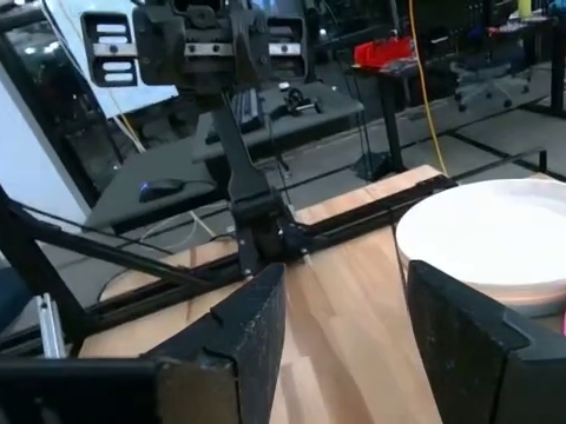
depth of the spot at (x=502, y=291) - 268 millimetres
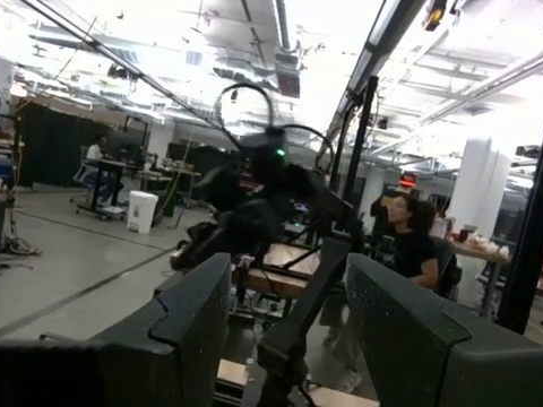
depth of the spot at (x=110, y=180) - 5758 millimetres
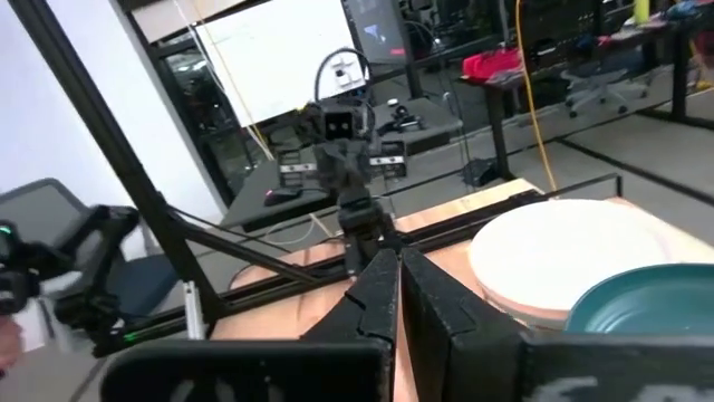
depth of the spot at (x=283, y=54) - 3178 millimetres
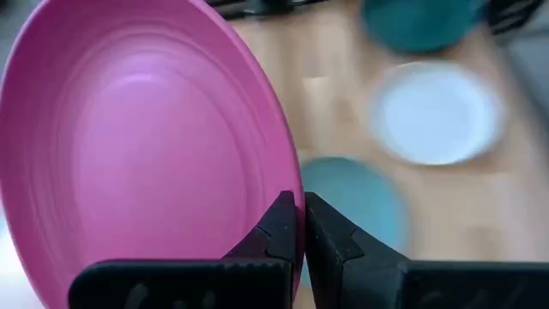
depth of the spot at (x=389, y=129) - 441 millimetres
